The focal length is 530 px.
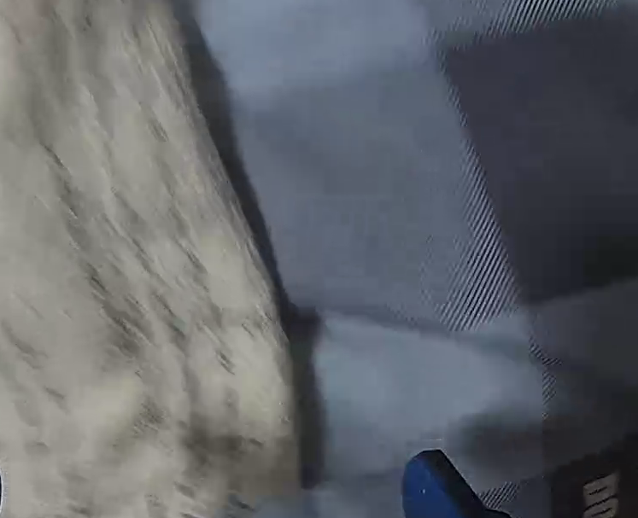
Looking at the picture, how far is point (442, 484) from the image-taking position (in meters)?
0.099

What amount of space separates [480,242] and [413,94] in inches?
1.57

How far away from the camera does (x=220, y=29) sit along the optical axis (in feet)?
0.405

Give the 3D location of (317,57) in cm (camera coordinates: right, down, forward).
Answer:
(0.1, -5.0, 12.5)

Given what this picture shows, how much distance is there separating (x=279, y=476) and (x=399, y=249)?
68 millimetres

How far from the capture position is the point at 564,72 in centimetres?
12.5

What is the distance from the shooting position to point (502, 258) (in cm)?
12.9

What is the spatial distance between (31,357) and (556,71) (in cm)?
16.2

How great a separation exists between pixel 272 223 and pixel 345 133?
29 mm

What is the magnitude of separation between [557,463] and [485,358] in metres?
0.041

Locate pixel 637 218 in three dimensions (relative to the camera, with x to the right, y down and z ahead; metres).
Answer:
(0.091, -0.013, 0.129)

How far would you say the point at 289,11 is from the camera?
0.404ft

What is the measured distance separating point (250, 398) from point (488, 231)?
0.074 meters

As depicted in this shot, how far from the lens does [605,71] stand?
0.407 feet

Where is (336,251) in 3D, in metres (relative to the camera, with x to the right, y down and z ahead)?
(0.004, -0.002, 0.130)

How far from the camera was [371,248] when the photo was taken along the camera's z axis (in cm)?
13.0

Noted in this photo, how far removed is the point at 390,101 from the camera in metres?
0.126

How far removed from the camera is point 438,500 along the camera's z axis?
9.7 cm
